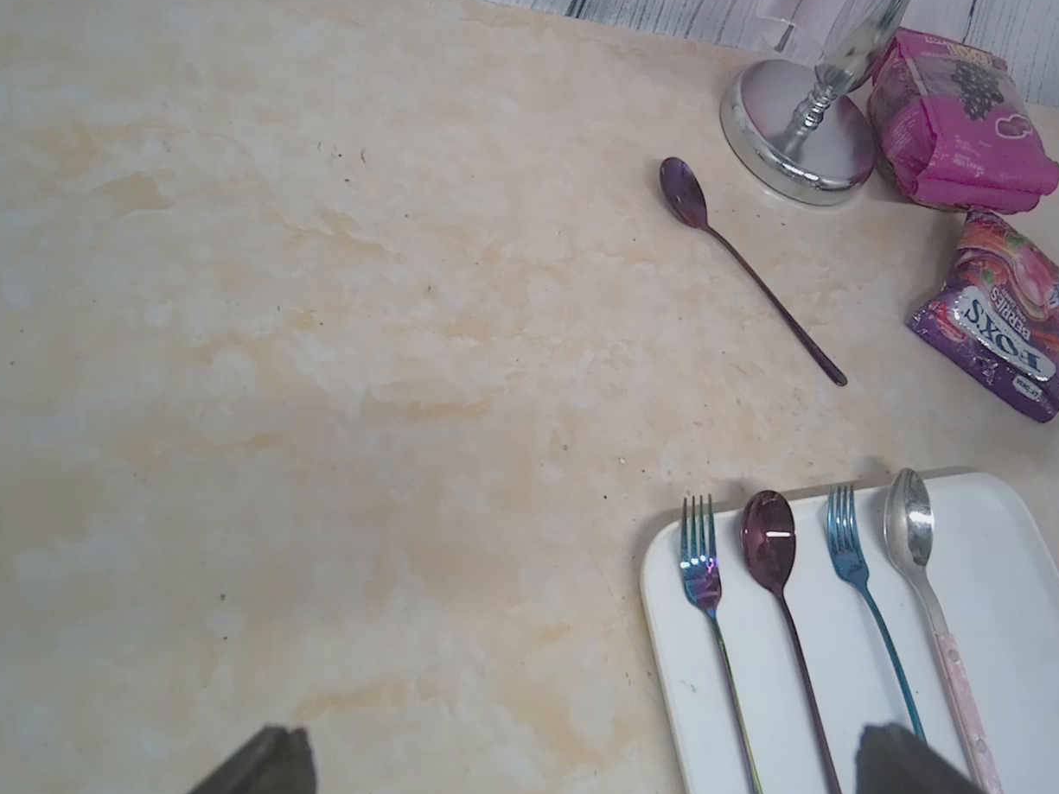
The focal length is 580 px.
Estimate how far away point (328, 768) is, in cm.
24.3
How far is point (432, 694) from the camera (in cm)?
26.4
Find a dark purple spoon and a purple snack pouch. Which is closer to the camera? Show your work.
Dark purple spoon: pixel (680, 189), depth ≈ 42.5 cm
Purple snack pouch: pixel (963, 153), depth ≈ 47.5 cm
Depths: 42.5 < 47.5
Closer: dark purple spoon
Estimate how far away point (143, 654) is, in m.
0.240
